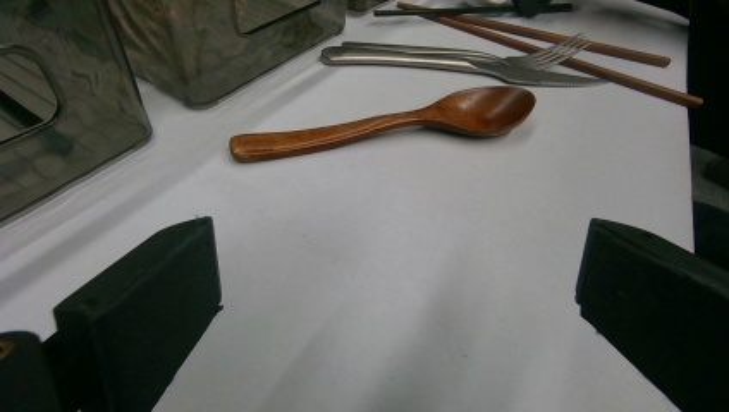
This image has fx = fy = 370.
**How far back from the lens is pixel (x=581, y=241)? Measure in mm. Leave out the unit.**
186

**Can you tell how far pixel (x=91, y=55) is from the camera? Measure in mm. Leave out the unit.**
149

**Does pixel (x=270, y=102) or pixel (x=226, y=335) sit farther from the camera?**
pixel (x=270, y=102)

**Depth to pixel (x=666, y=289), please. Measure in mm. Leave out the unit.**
65

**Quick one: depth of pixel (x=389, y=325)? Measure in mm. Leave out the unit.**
145

